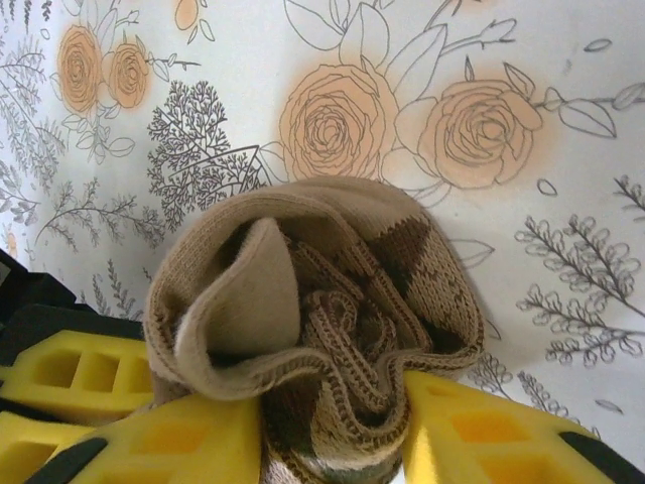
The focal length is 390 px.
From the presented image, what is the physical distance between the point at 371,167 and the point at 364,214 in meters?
0.019

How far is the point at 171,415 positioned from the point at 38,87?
8.64 inches

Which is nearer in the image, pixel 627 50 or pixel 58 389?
pixel 627 50

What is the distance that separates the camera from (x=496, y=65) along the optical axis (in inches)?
3.57

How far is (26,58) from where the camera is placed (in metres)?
0.213

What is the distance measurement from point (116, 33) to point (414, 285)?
165 mm

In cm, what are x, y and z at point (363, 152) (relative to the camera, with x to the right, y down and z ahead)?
(1.1, -2.5, 11.2)

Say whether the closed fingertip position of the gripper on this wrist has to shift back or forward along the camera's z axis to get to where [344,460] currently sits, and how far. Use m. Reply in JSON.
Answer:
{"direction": "back", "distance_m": 0.020}

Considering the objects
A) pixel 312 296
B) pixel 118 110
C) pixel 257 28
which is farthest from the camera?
pixel 118 110

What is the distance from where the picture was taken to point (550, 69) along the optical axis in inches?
3.34

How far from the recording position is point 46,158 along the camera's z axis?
21.5 cm

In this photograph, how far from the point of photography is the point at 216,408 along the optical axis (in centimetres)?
7.3

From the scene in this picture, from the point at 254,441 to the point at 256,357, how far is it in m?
0.024

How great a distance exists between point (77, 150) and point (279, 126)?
13.1 cm

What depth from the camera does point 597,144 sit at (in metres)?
0.082

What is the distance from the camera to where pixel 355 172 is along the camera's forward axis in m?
0.114

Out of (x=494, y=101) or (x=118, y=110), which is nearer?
(x=494, y=101)

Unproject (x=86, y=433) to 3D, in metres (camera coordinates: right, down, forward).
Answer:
(-0.062, 0.049, 0.100)

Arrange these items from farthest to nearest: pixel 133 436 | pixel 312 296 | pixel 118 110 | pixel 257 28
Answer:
pixel 118 110 > pixel 257 28 > pixel 312 296 > pixel 133 436

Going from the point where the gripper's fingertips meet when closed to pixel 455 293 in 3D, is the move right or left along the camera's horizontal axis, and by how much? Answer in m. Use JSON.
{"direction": "right", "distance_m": 0.031}

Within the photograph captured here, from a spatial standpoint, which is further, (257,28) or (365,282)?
(257,28)

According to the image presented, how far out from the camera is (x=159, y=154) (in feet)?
0.528

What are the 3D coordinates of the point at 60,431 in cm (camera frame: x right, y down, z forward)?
(-6.7, 4.8, 9.9)

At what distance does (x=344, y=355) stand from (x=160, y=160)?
0.404 feet

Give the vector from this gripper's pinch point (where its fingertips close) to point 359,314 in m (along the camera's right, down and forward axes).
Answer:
(0.007, -0.018, 0.003)

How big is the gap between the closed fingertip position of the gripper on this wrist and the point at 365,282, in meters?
0.027

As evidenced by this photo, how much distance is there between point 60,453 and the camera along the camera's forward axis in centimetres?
6.0
